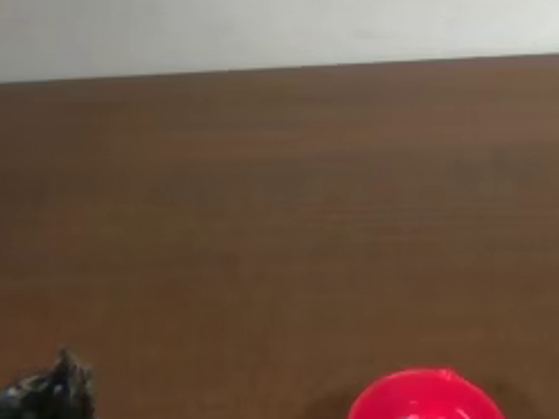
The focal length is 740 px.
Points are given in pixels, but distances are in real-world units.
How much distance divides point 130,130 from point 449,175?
0.804 feet

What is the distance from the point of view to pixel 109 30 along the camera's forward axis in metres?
0.647

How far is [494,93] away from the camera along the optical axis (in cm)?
53.8

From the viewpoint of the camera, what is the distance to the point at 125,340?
0.381 m

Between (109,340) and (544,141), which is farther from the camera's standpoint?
(544,141)

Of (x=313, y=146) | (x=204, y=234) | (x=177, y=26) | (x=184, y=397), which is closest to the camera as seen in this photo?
(x=184, y=397)

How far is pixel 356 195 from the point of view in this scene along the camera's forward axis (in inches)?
17.73

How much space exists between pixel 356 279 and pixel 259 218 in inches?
3.36

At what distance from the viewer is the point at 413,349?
13.25 inches

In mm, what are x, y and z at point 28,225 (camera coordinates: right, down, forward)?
(-145, 8, 483)

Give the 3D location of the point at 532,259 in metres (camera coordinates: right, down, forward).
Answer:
(0.133, 0.027, 0.373)

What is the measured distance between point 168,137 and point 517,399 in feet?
1.103

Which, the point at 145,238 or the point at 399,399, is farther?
the point at 145,238

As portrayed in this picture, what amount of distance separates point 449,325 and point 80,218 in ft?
0.793

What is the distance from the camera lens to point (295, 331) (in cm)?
36.2

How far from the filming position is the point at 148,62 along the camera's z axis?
657 millimetres

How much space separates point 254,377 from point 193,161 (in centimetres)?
20.9

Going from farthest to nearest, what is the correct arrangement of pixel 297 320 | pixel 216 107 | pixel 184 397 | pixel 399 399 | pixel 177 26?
pixel 177 26, pixel 216 107, pixel 297 320, pixel 184 397, pixel 399 399

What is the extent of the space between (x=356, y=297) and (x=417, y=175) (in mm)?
118

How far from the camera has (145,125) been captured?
0.575 m

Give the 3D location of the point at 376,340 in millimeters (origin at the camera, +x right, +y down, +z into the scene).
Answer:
(46, 61, 347)

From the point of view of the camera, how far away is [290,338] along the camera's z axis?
360 mm

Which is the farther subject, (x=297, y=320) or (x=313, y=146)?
(x=313, y=146)
